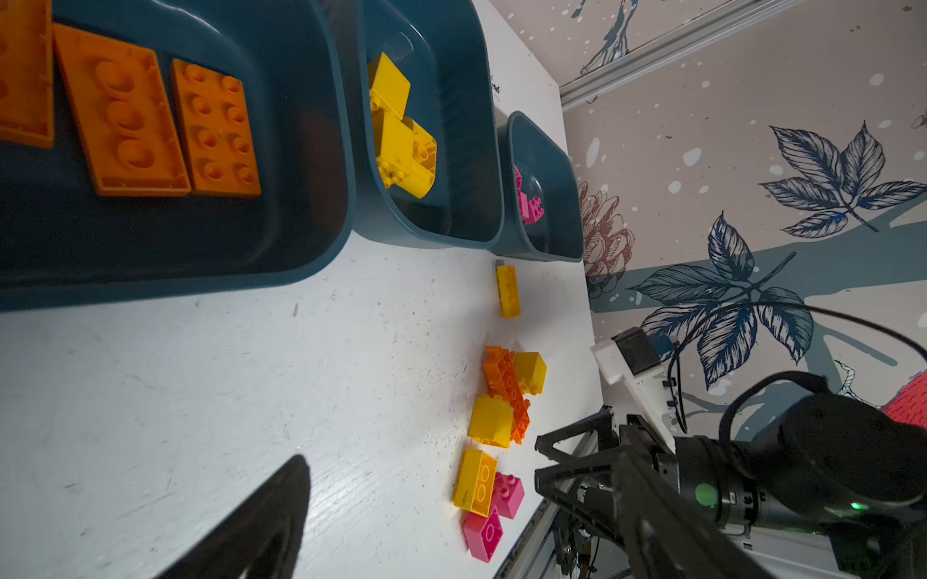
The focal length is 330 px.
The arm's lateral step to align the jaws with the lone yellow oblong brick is 0.06 m to the right.
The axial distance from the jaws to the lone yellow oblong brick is 0.31 m.
